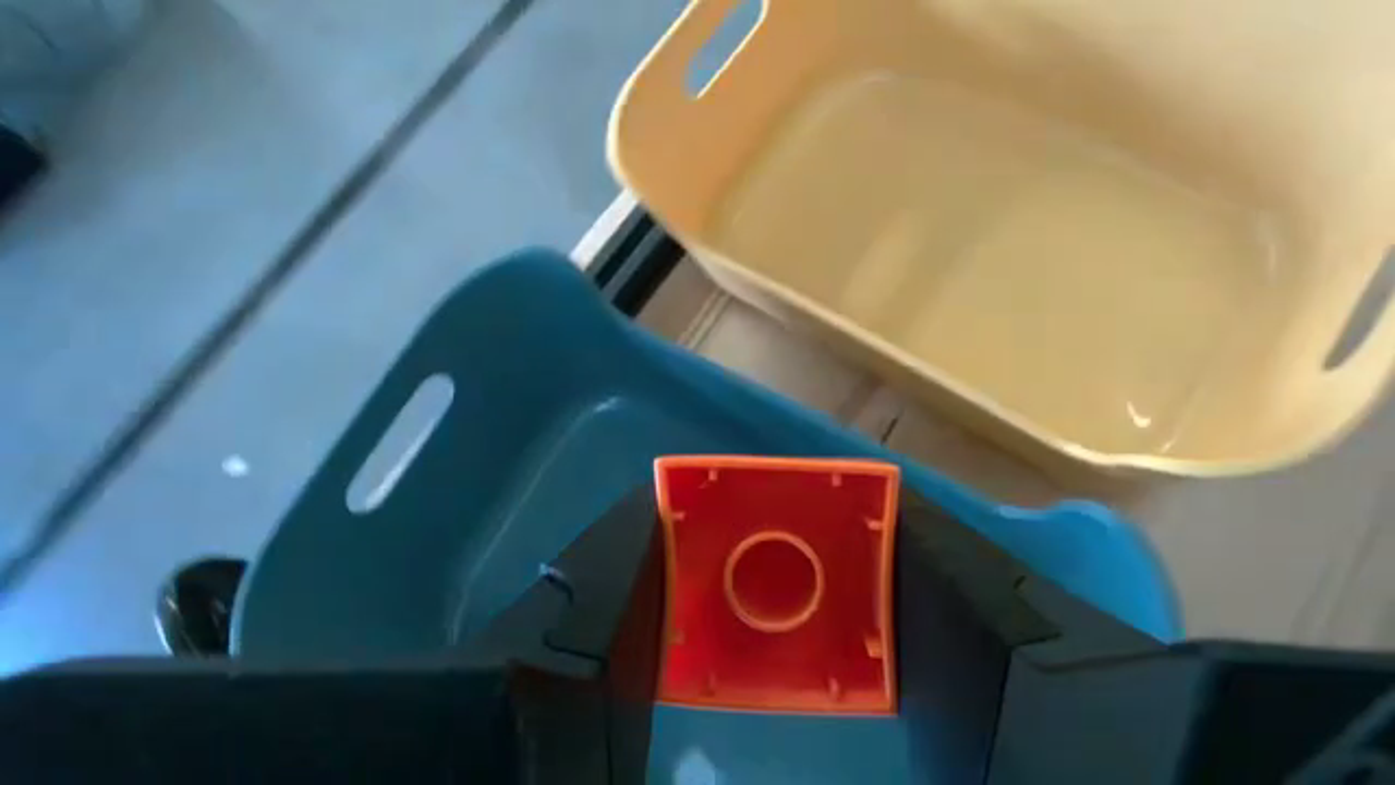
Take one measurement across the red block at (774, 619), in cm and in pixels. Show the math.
Real size ≈ 3.3 cm
Endpoints: (773, 710), (778, 460)
Size in pixels = √((778 − 773)² + (710 − 460)²) = 250 px
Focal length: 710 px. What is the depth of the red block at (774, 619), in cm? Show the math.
Depth = focal length × real size / size in pixels = 710 × 3.3 / 250 = 9.4 cm
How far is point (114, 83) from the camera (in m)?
1.816
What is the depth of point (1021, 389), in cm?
23.4
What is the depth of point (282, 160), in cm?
153.9
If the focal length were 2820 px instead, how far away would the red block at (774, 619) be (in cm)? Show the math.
Depth = focal length × real size / size in pixels = 2820 × 3.3 / 250 = 37.2 cm
